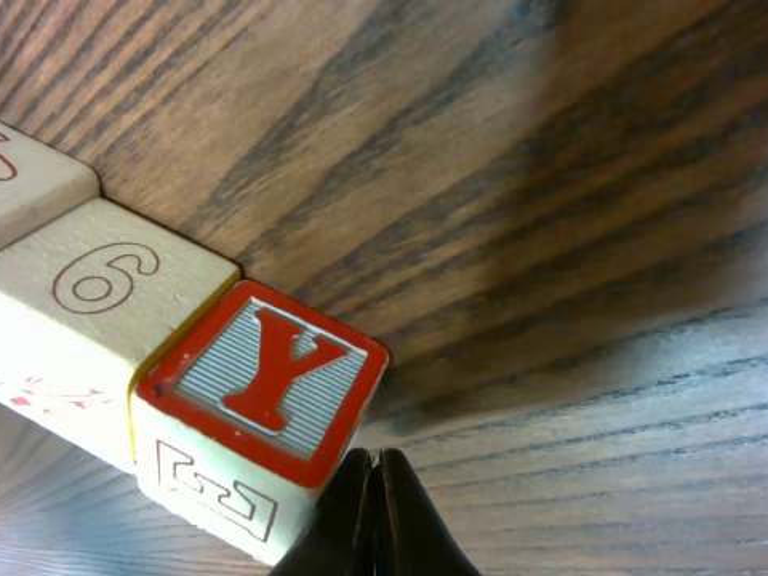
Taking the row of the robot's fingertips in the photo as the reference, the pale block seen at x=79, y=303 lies above it.
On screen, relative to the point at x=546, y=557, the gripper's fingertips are higher.
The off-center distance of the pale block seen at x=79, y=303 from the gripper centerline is 4.4 cm left.
